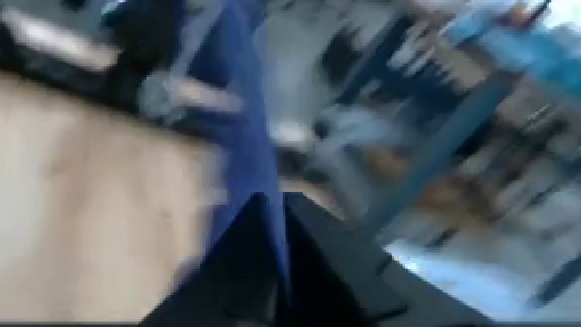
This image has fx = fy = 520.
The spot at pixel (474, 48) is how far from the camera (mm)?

1685 mm

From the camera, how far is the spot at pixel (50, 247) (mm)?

444 mm

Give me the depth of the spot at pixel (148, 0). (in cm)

60.8 cm

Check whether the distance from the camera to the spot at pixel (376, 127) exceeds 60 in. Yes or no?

Yes

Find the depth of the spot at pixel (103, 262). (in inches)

18.6 in

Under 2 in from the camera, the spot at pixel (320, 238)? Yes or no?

No

